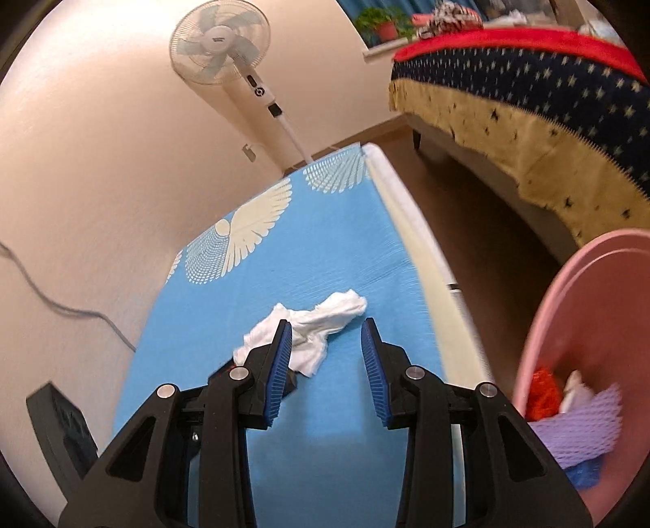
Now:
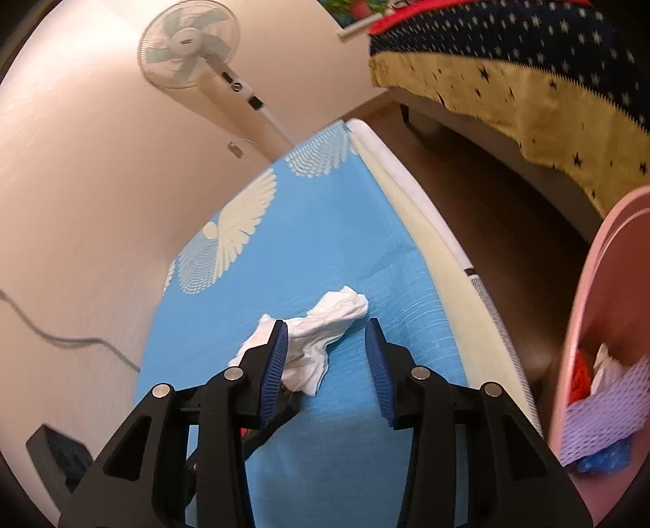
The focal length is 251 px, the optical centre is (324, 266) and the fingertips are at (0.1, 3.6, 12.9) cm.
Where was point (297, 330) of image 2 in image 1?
[304, 318]
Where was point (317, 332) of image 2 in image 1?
[321, 322]
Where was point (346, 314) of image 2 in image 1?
[348, 310]
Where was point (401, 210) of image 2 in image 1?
[403, 231]
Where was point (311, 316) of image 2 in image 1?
[318, 309]
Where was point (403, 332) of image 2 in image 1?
[395, 331]
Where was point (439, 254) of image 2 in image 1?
[430, 269]
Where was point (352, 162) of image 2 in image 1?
[365, 185]
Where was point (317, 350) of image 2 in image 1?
[319, 338]
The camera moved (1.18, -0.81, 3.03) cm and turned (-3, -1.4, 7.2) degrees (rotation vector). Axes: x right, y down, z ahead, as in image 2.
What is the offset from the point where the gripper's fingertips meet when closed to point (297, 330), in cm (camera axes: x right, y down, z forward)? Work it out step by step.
Match in image 1: (304, 318)
Lens distortion: small
With the camera's turn undone = (304, 318) rotated by (3, 1.4, -7.2) degrees = (316, 306)
Disparity in y = 306 − 330 = -24 px
Pixels from centre = 306 − 266 = 40 px
Depth = (focal length × move down − pixels from centre × move ahead) / disparity = (251 × (-0.81) − 40 × 3.03) / (-24) = (-203.31 − 121.2) / (-24) = -324.51 / (-24) = 13.5 cm
Right of the camera = (x − centre x) × depth / focal length = (297 − 324) × 13.5 / 251 = -1.5 cm
Down from the camera = (y − centre y) × depth / focal length = (330 − 266) × 13.5 / 251 = 3.4 cm
From the fingertips = (right, down, depth) − fingertips = (-1.5, 3.4, 13.5) − (0.1, 3.6, 12.9) = (-1.6, -0.2, 0.6) cm
If I closed now, would that point be between the fingertips? maybe
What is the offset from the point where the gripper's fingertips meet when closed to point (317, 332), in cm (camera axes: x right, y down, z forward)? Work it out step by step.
Match in image 1: (321, 322)
Lens distortion: small
With the camera's turn undone = (321, 322) rotated by (3, 1.4, -7.2) degrees = (333, 308)
Disparity in y = 308 − 332 = -24 px
Pixels from centre = 308 − 266 = 42 px
Depth = (focal length × move down − pixels from centre × move ahead) / disparity = (251 × (-0.81) − 42 × 3.03) / (-24) = (-203.31 − 127.26) / (-24) = -330.57 / (-24) = 13.8 cm
Right of the camera = (x − centre x) × depth / focal length = (317 − 324) × 13.8 / 251 = -0.4 cm
Down from the camera = (y − centre y) × depth / focal length = (332 − 266) × 13.8 / 251 = 3.6 cm
From the fingertips = (right, down, depth) − fingertips = (-0.4, 3.6, 13.8) − (0.1, 3.6, 12.9) = (-0.5, 0.0, 0.9) cm
If I closed now, would that point be between the fingertips? maybe
